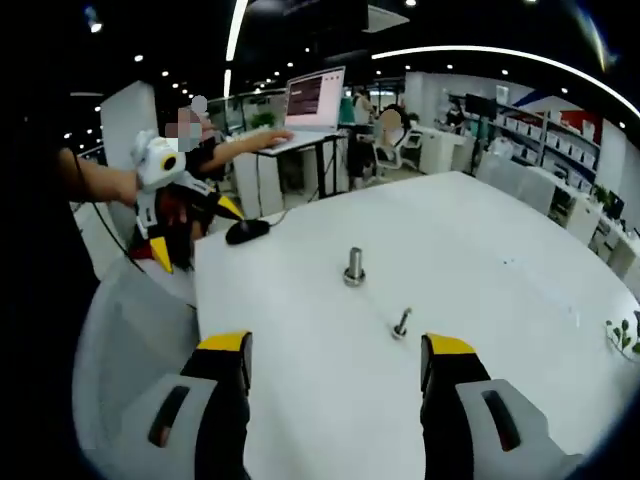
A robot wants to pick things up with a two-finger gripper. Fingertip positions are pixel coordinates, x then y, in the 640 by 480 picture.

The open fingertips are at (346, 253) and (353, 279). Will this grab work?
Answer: Yes

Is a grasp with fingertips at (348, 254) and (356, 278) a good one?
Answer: Yes

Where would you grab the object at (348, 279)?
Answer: [[341, 268], [369, 264]]

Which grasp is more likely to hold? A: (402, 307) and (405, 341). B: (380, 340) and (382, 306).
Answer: A

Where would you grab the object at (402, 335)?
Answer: [[402, 308], [402, 340]]

